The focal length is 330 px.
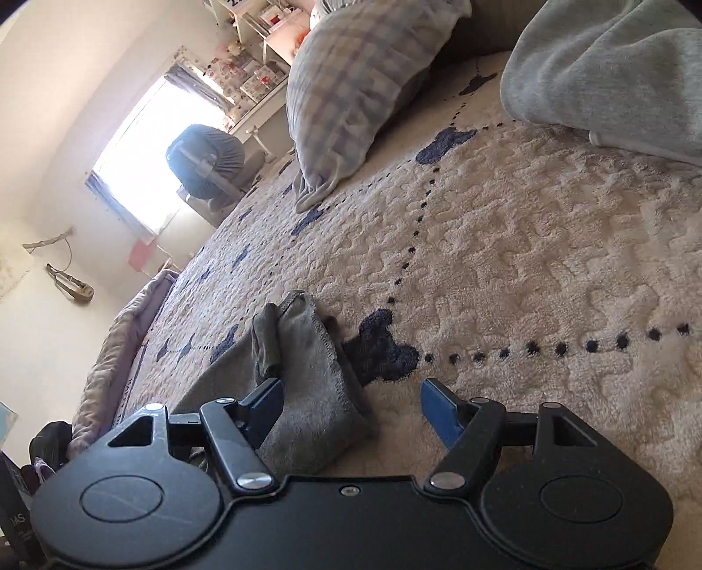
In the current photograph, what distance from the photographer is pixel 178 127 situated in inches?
81.99

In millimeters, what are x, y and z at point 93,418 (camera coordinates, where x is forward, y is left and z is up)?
(645, 702, -299)

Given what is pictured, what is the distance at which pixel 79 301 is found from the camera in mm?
2124

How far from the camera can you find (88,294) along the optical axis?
218.8 centimetres

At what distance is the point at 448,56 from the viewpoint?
456 millimetres

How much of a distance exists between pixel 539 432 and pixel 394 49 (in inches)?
19.67

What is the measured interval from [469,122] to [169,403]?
525 mm

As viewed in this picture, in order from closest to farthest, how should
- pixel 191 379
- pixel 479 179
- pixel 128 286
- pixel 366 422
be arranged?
pixel 366 422 < pixel 479 179 < pixel 191 379 < pixel 128 286

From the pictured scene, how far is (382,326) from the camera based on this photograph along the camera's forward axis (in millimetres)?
208

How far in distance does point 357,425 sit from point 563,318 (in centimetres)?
10.7

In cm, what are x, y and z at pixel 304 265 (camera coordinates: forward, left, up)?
(33.9, 5.1, 4.4)

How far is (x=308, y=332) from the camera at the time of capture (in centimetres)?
22.7

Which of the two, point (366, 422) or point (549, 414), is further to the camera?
point (366, 422)

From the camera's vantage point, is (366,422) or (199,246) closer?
(366,422)

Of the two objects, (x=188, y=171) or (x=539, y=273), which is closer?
(x=539, y=273)

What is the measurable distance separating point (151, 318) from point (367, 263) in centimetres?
112.8

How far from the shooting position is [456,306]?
17.5cm

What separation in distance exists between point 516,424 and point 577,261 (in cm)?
9.8

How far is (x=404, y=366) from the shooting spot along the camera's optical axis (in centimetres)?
17.7

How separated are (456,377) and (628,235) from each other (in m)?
0.11

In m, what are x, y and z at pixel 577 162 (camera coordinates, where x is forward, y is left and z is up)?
(0.159, -0.143, 0.093)

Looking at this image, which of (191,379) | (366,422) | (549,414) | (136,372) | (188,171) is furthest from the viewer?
(188,171)

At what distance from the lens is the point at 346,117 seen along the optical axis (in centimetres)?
42.1
